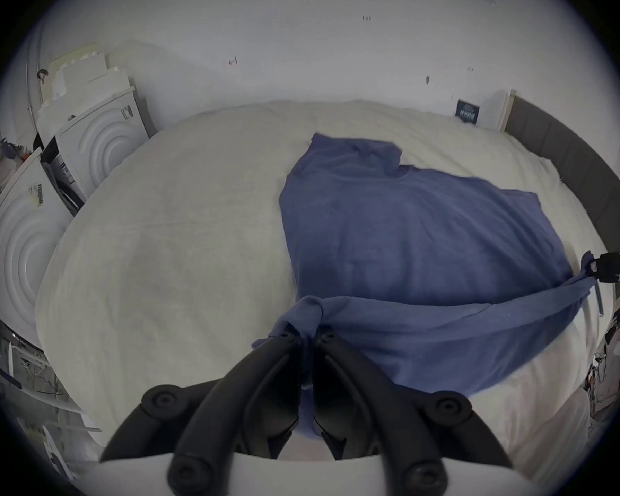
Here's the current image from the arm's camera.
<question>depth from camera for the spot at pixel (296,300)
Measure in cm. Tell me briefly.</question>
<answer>Along the camera's viewing axis, the spot at pixel (296,300) is 18.2 centimeters out.</answer>
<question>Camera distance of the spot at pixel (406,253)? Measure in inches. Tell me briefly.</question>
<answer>The camera sees the spot at pixel (406,253) at a depth of 8.0 inches.</answer>
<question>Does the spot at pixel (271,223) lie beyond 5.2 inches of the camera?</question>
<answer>yes</answer>
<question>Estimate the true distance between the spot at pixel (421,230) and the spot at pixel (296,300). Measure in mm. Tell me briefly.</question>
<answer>Between the spot at pixel (421,230) and the spot at pixel (296,300), the distance is 172 millimeters.</answer>
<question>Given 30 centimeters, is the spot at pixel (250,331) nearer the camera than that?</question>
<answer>yes</answer>
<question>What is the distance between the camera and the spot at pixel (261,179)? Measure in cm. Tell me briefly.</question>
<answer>Seen from the camera, the spot at pixel (261,179) lies at a depth of 30.8 centimeters.</answer>
